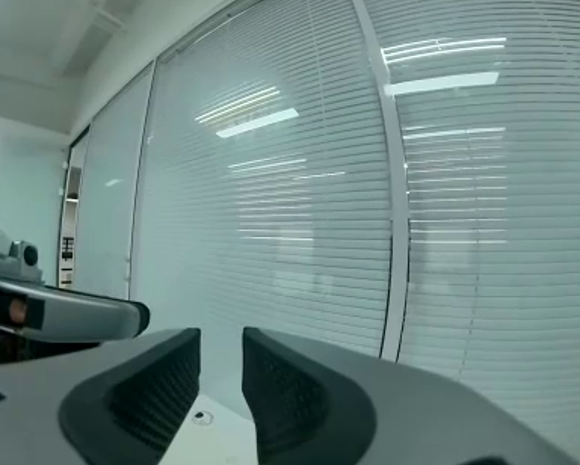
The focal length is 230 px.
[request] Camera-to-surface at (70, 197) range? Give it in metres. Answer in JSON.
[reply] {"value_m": 1.9}
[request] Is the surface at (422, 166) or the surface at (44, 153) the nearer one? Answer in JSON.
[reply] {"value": "surface at (422, 166)"}
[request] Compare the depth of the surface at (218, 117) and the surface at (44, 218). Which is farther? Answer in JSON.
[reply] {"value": "surface at (44, 218)"}
